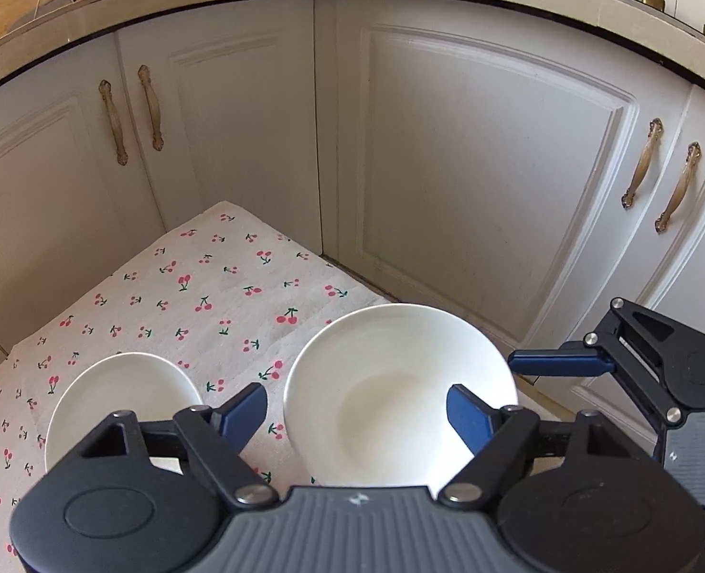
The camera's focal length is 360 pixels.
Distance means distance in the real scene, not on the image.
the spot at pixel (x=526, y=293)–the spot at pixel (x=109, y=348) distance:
639 millimetres
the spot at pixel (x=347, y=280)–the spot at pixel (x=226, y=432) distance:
192 millimetres
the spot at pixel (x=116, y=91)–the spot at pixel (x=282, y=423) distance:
501 millimetres
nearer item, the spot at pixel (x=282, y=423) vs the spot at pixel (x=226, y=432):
the spot at pixel (x=226, y=432)
